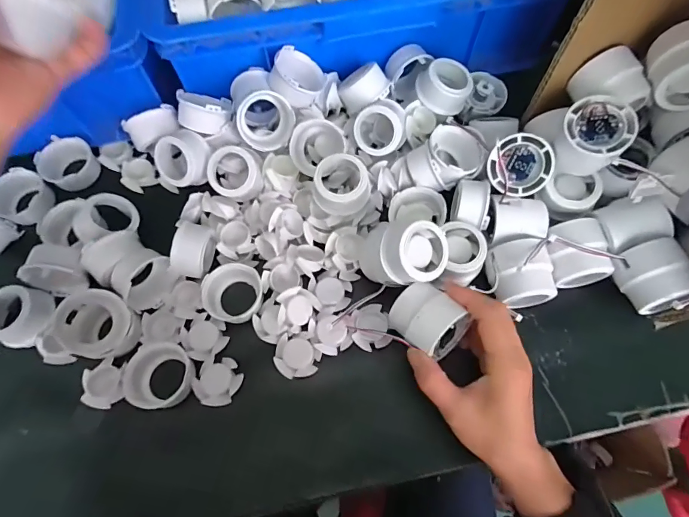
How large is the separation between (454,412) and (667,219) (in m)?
0.247

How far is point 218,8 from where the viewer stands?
1.172ft

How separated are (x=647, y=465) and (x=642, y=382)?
2.324 feet

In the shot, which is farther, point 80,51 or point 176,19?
point 176,19

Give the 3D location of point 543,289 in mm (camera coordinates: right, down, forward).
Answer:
(173, 27, 346)

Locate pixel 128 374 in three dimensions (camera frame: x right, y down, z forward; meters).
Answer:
(-0.182, 0.098, 0.338)

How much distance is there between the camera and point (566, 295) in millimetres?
368

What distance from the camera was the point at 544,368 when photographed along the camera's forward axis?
35.3 cm

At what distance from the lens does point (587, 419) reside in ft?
1.114

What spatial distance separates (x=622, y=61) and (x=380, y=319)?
30.7 centimetres

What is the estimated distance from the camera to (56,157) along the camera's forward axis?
423mm

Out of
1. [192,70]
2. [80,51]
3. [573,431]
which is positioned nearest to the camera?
[80,51]

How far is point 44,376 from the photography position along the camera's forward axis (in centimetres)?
35.7

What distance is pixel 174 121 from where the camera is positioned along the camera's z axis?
15.63 inches

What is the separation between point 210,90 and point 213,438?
349 millimetres

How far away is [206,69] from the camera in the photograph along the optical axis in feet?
1.270

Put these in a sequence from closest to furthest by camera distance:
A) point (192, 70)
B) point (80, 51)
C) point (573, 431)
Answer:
point (80, 51) < point (573, 431) < point (192, 70)

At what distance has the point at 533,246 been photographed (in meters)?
0.342

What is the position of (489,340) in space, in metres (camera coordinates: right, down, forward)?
(0.108, 0.061, 0.298)

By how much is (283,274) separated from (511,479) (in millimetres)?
249

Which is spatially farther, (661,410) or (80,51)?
(661,410)

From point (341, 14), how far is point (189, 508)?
468 mm

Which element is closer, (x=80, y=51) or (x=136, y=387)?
(x=80, y=51)
